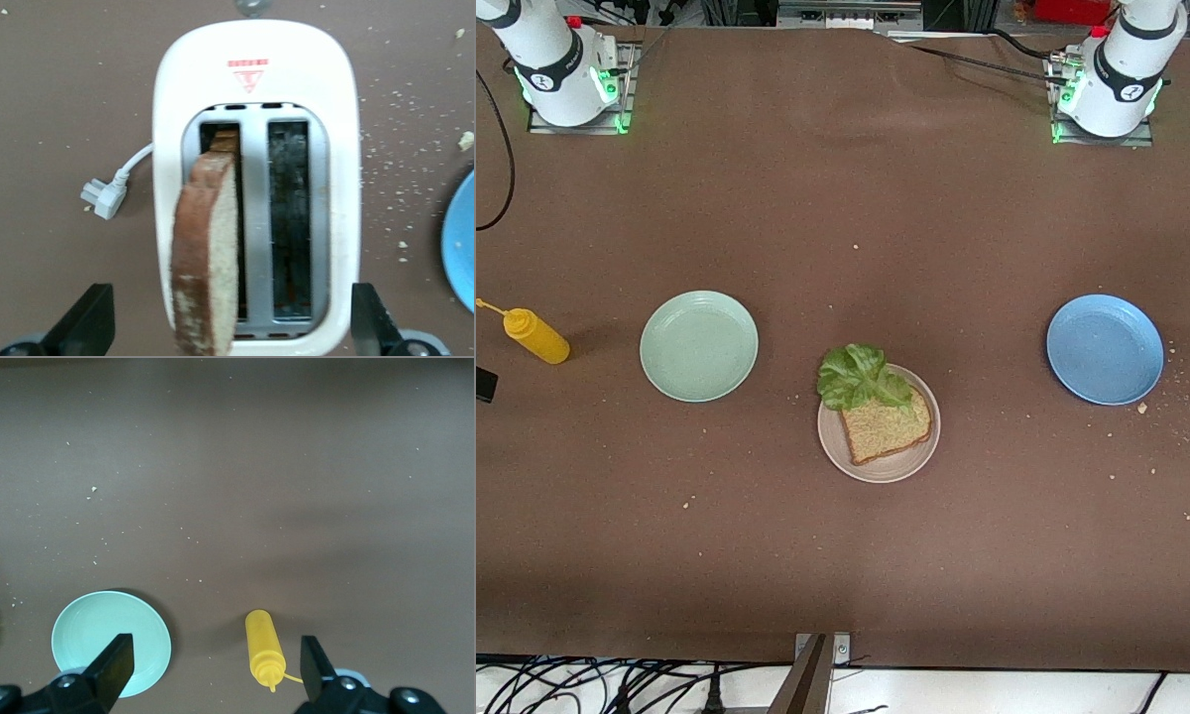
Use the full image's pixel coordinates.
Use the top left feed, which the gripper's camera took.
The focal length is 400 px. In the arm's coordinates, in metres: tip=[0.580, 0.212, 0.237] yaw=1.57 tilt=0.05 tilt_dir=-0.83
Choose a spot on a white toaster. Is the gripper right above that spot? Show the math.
White toaster: pixel (255, 73)
Where the gripper would land: (248, 222)
Gap right in the picture: about 0.007 m
Gap up in the picture: about 0.092 m
Picture right, in the arm's axes = (cos(yaw), sin(yaw)) = (cos(1.57), sin(1.57)) = (0.001, 1.000)
Picture up, in the arm's axes = (-sin(yaw), cos(yaw)) = (-1.000, 0.001)
Move = gap right * picture right + gap up * picture up = 0.007 * (0.001, 1.000) + 0.092 * (-1.000, 0.001) = (-0.092, 0.007) m
Goal = tip + move = (0.580, 0.212) + (-0.092, 0.007) = (0.488, 0.219) m
Length of the move = sqrt((-0.092)^2 + 0.007^2) = 0.092 m
Lined up (within 0.02 m)? 0.092 >= 0.02, so no
